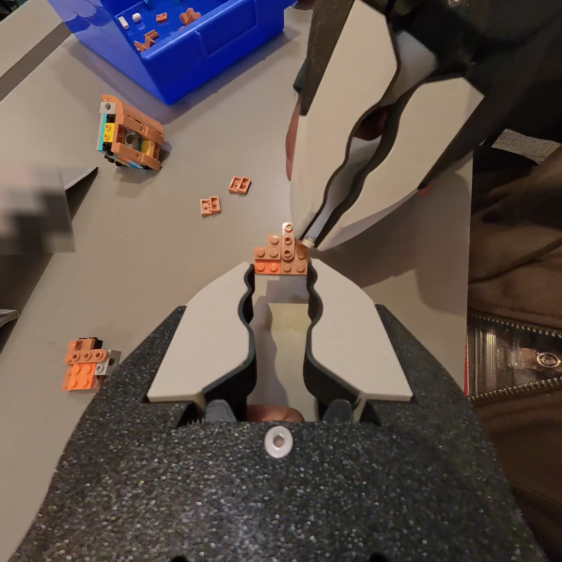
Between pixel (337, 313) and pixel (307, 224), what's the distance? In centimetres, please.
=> 5.4
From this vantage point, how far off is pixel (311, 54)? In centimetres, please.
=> 9.4
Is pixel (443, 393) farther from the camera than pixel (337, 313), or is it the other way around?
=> pixel (337, 313)
